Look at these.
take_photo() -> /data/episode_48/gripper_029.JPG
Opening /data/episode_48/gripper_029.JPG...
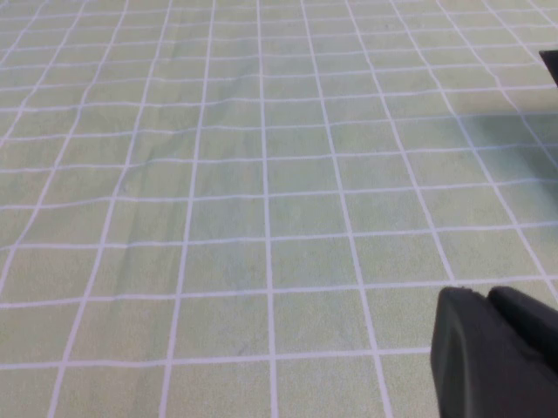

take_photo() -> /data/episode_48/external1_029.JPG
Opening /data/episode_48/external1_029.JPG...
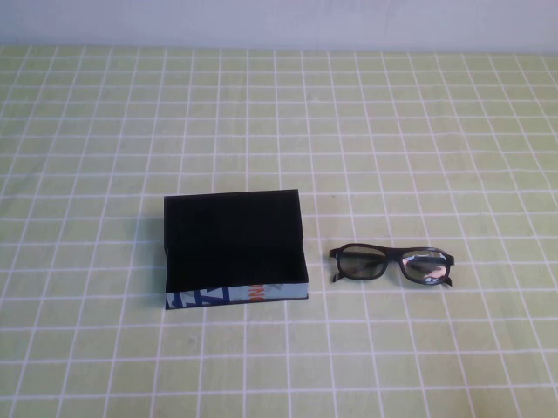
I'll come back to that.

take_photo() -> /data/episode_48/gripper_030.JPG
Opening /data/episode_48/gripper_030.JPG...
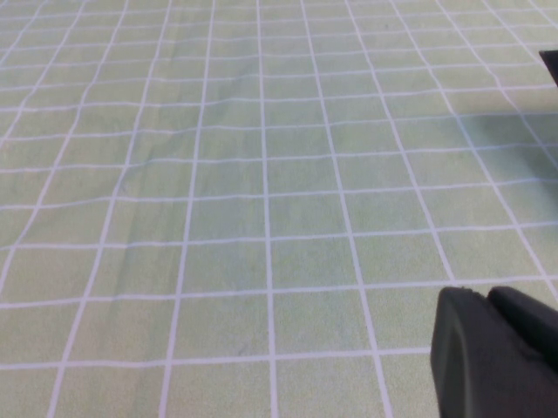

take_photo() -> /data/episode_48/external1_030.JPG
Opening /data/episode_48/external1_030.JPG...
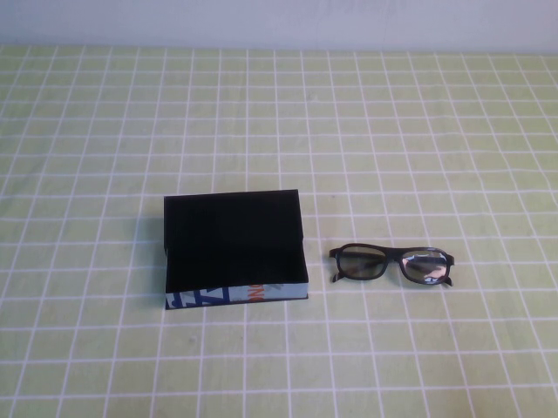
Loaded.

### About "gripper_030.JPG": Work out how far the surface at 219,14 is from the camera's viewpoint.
Seen from the camera, the surface at 219,14 lies at a depth of 578 mm.

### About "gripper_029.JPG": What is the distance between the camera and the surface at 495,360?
Judging by eye, the surface at 495,360 is 82 mm from the camera.

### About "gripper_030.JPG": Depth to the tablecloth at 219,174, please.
The distance from the camera to the tablecloth at 219,174 is 362 mm.

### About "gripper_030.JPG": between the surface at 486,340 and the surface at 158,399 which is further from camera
Between the surface at 158,399 and the surface at 486,340, the one that lies farther from the camera is the surface at 158,399.

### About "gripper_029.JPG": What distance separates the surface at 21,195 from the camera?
Seen from the camera, the surface at 21,195 lies at a depth of 356 mm.

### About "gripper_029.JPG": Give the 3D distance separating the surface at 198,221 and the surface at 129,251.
The direct distance between the surface at 198,221 and the surface at 129,251 works out to 45 mm.

